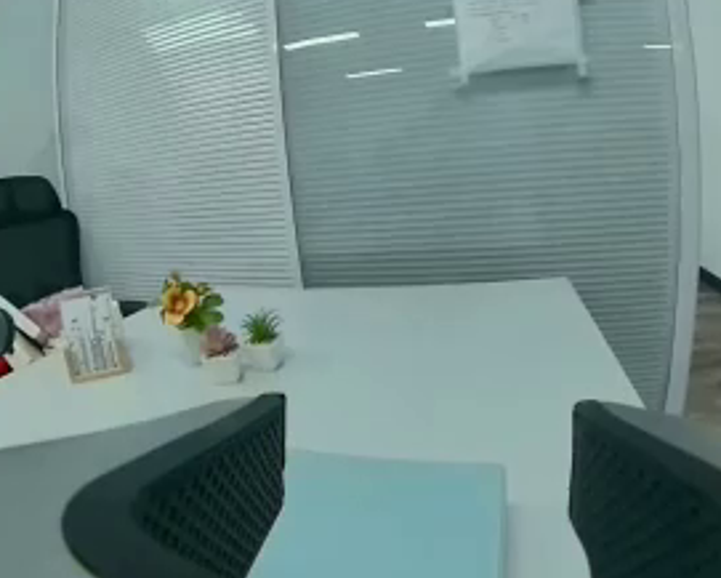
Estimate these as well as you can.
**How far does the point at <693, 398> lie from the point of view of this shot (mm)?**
1295 mm

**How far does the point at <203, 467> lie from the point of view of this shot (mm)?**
74 mm

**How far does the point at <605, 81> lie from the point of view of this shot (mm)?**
775 mm

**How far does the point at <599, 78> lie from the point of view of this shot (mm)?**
777 mm

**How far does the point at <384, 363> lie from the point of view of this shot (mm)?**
588 mm

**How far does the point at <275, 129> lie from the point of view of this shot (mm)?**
1085 mm

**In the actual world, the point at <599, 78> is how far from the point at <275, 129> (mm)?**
885 mm

